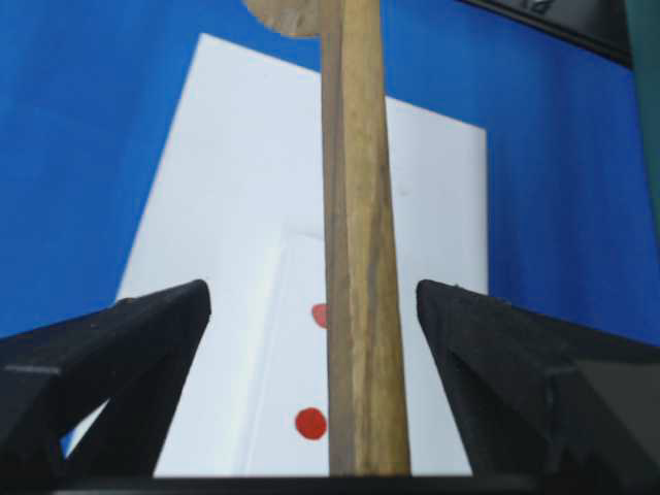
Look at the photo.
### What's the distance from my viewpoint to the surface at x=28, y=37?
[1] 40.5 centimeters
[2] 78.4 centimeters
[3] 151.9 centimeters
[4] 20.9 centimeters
[1] 40.5 centimeters

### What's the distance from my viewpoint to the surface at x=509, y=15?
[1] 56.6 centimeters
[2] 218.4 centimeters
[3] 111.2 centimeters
[1] 56.6 centimeters

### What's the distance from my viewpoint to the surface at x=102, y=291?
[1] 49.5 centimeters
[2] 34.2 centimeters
[2] 34.2 centimeters

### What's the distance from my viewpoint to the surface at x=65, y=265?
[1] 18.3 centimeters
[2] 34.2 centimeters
[2] 34.2 centimeters

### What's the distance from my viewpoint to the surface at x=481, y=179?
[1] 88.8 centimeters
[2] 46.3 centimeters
[2] 46.3 centimeters

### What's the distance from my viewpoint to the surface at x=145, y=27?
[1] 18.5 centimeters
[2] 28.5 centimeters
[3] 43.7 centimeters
[3] 43.7 centimeters

